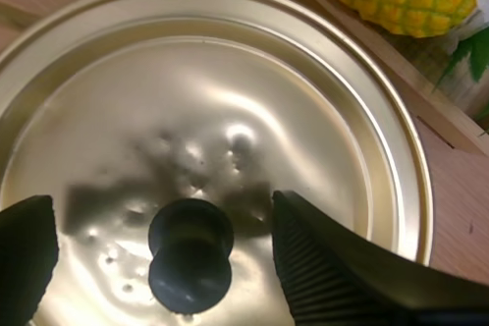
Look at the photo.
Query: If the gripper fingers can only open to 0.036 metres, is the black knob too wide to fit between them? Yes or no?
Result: no
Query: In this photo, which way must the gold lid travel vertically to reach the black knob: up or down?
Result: down
